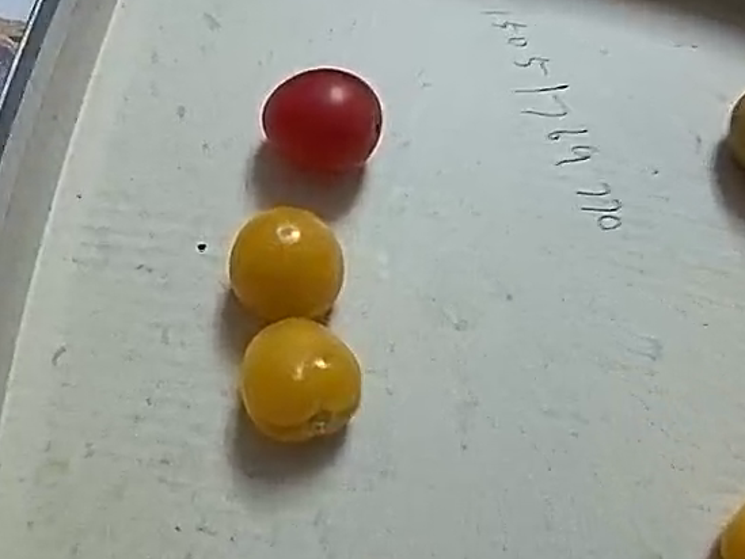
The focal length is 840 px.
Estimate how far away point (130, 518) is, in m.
0.153
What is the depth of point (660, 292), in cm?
17.7
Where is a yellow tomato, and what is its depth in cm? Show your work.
Position in the image: (296, 371)
Opposite edges: (299, 318), (299, 441)
Span in pixels = 441 - 318 = 123 px
Physical span ≈ 2.2 cm
Distance from the camera = focal length · physical span / span in pixels = 840 · 2.2 / 123 = 15.0 cm
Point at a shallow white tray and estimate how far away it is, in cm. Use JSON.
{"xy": [597, 339], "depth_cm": 17.2}
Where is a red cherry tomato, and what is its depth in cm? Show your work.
Position in the image: (326, 113)
Opposite edges: (262, 120), (381, 120)
Span in pixels = 381 - 262 = 119 px
Physical span ≈ 2.4 cm
Distance from the camera = focal length · physical span / span in pixels = 840 · 2.4 / 119 = 16.9 cm
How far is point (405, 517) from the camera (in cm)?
15.8
